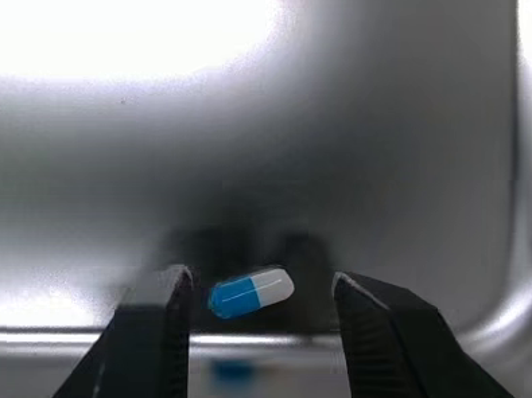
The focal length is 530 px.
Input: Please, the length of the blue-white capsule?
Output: roughly 1.9 centimeters
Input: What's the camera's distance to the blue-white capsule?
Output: roughly 11.8 centimeters
